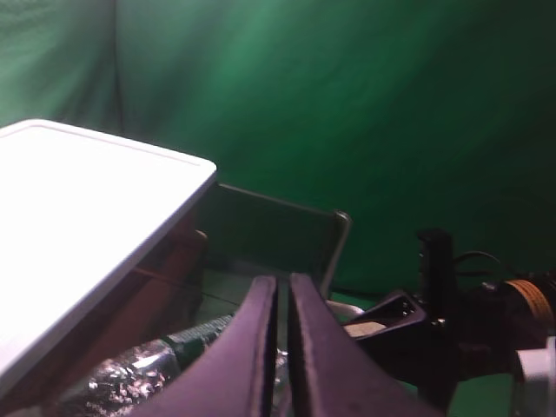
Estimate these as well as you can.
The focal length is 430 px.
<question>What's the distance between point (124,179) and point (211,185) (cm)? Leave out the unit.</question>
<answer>9.1</answer>
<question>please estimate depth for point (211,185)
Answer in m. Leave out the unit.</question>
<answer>0.471</answer>
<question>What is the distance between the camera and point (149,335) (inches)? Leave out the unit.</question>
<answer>15.8</answer>
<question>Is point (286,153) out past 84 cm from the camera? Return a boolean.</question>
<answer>False</answer>
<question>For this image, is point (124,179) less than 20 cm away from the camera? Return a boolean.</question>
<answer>False</answer>
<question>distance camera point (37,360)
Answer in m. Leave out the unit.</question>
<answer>0.257</answer>
